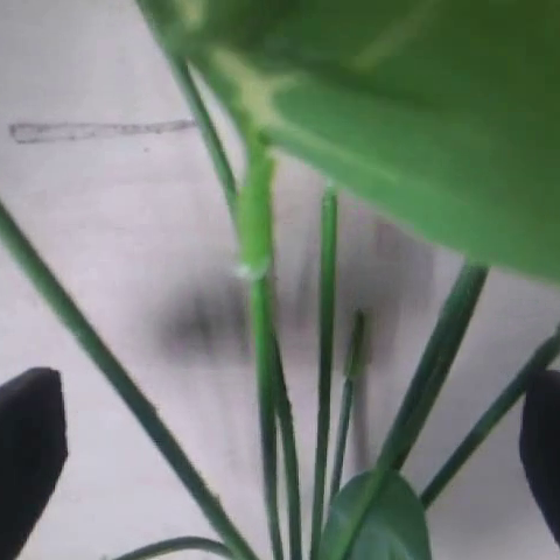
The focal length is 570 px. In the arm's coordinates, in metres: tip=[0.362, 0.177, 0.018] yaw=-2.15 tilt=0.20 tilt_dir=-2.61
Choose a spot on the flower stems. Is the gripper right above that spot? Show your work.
Flower stems: at (261, 292)
Where the gripper would land: (272, 317)
Error right in the image ≈ -0.004 m
Error up in the image ≈ 0.007 m
Image right, in the arm's axes = (cos(yaw), sin(yaw)) = (cos(-2.15), sin(-2.15)) = (-0.547, -0.837)
Image up, in the arm's axes = (-sin(yaw), cos(yaw)) = (0.837, -0.547)
Move = error right × image right + error up × image up = -0.004 × (-0.547, -0.837) + 0.007 × (0.837, -0.547) = (0.008, 0.000) m
Target = tip + move = (0.362, 0.177) + (0.008, 0.000) = (0.370, 0.177) m
Distance to move = √(0.008² + 0.000²) = 0.008 m
Lined up (within 0.02 m)? 0.008 < 0.02, so yes
